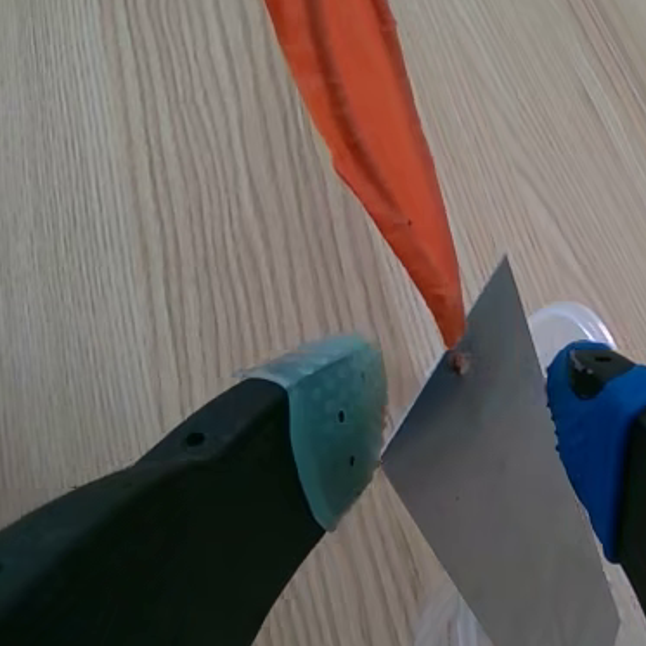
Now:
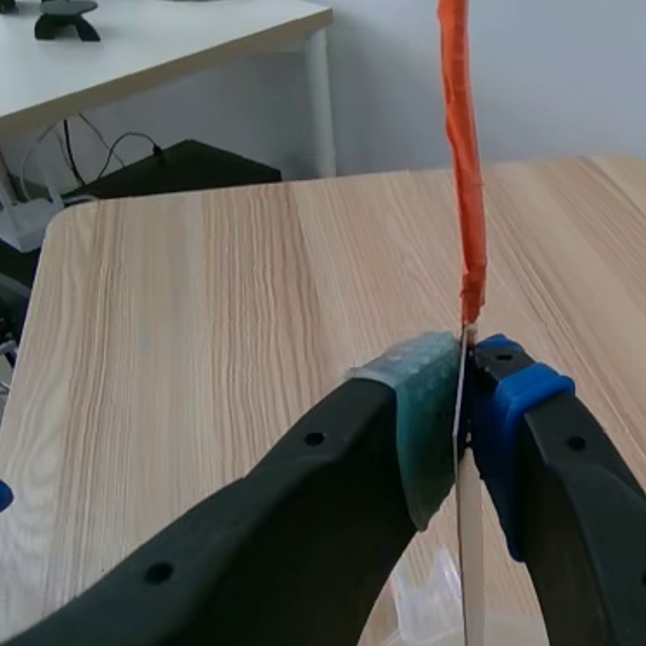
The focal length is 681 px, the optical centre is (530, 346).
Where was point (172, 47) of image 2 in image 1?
out of view
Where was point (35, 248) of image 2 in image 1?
out of view
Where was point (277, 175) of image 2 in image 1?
out of view
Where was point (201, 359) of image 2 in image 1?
out of view
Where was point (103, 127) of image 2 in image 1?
out of view
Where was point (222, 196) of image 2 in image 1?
out of view
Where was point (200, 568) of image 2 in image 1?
on the gripper
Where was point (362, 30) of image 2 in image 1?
out of view
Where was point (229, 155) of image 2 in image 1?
out of view
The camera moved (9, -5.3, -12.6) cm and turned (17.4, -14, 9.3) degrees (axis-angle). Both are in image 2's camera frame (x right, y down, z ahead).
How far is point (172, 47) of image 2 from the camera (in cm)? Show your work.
Same point in image 1: out of view, so can't triangulate
Depth by eye ≈ 108.7 cm
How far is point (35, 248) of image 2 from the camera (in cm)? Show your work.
Same point in image 1: out of view, so can't triangulate
Depth by eye ≈ 124.1 cm
